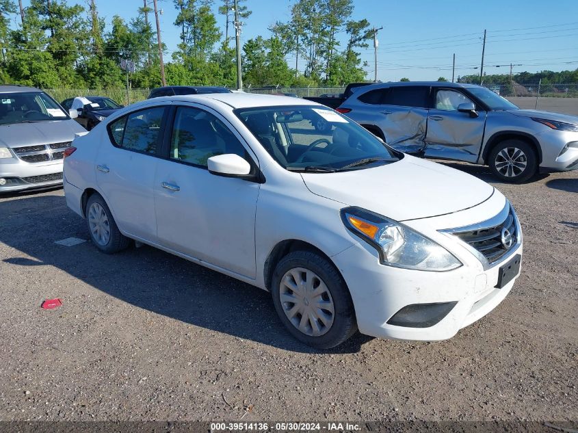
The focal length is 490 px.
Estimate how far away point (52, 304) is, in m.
4.117
